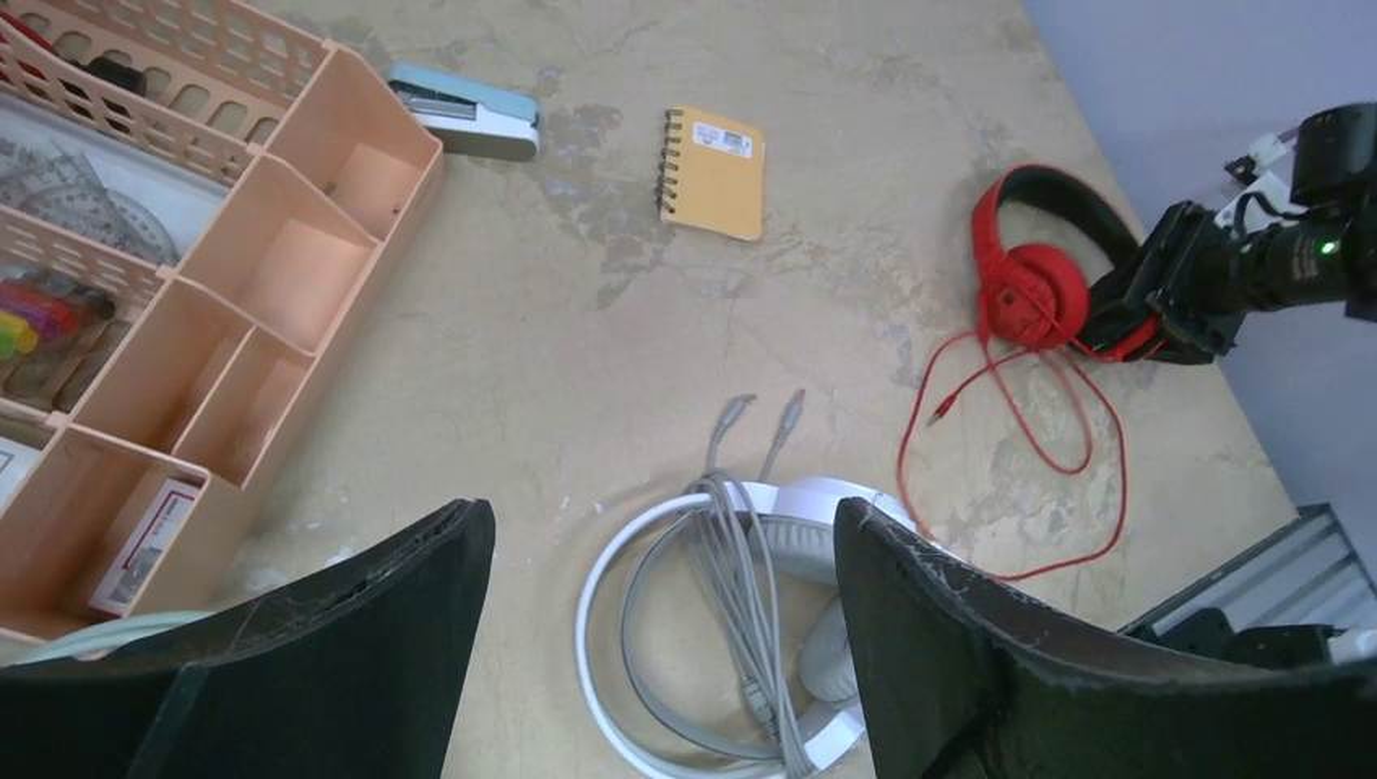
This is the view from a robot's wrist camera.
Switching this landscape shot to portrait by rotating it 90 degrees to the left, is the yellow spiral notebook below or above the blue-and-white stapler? Above.
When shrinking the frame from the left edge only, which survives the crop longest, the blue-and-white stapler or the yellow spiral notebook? The yellow spiral notebook.
